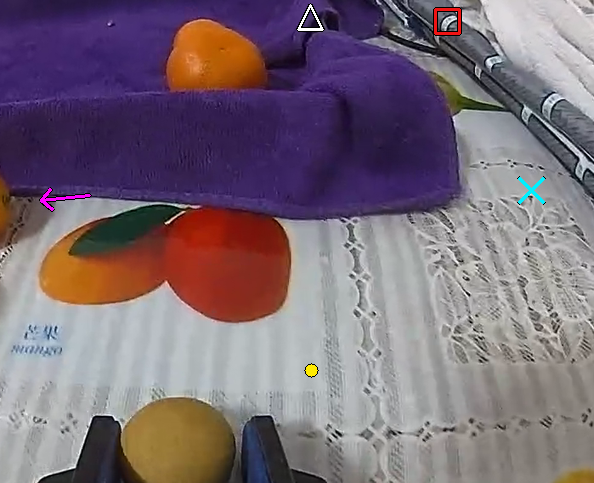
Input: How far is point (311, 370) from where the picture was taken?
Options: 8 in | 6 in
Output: 6 in
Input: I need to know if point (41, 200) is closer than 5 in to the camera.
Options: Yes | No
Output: No
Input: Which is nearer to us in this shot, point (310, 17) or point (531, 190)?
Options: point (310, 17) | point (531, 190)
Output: point (531, 190)
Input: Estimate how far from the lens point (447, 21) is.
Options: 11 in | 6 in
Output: 11 in
